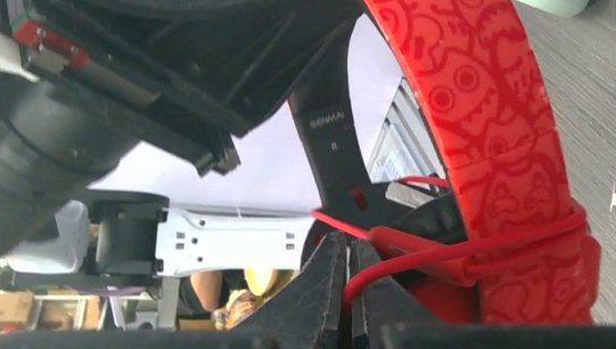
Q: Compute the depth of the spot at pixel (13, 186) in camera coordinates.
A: 20.8cm
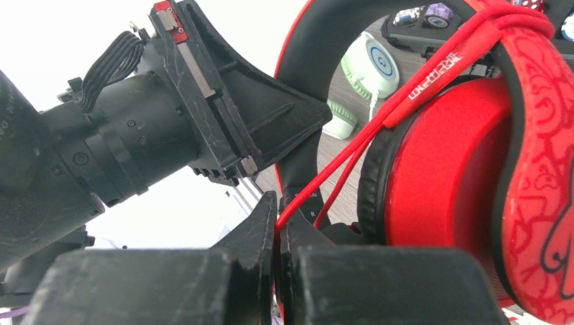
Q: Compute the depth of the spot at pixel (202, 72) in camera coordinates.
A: 14.9cm
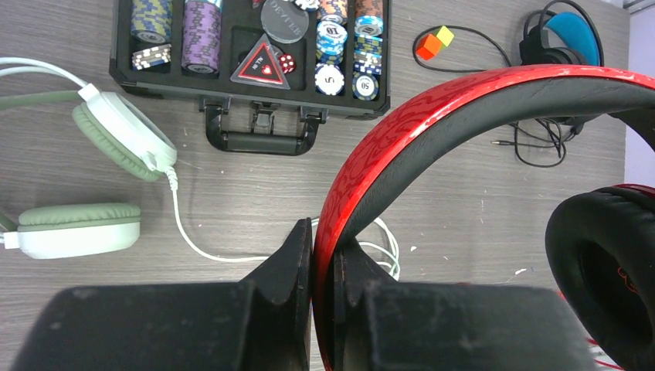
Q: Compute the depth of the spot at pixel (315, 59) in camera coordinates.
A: 42.3cm
